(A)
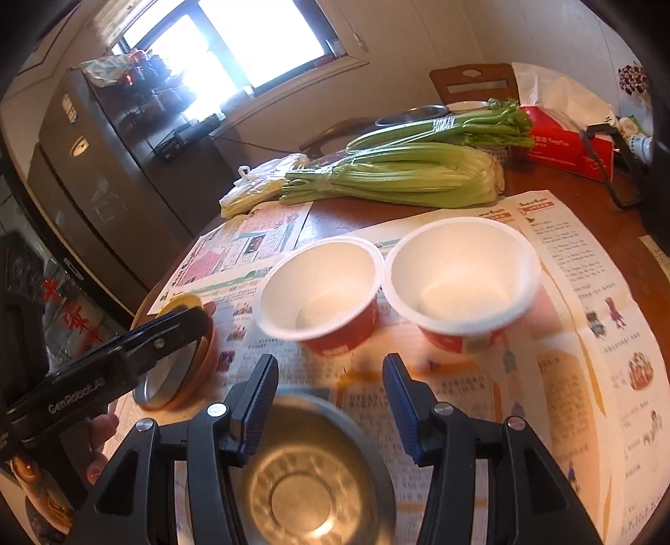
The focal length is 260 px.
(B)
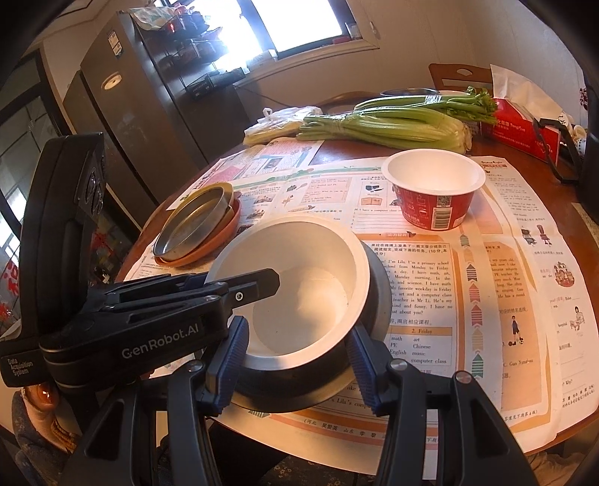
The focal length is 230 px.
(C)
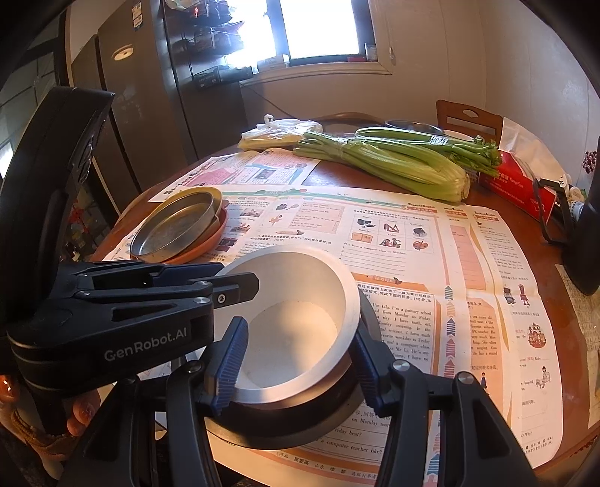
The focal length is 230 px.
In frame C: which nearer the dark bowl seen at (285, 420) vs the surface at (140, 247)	The dark bowl seen at (285, 420).
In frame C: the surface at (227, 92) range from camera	101.6 centimetres.
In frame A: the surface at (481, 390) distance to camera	13.7 centimetres.
